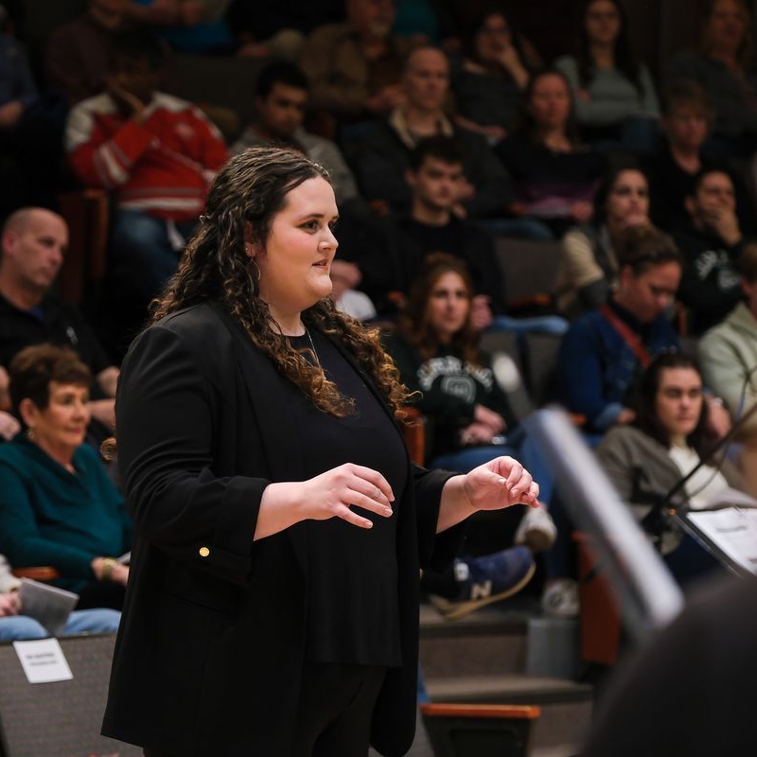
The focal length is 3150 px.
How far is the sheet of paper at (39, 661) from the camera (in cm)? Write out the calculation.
Opposite edges: (13, 643), (73, 678)
Actual size ≈ 15.9 cm
Apparent size = sqrt((73 - 13)^2 + (678 - 643)^2) = 69 px
Depth = focal length * actual size / apparent size = 3150 * 15.9 / 69 = 725.9 cm
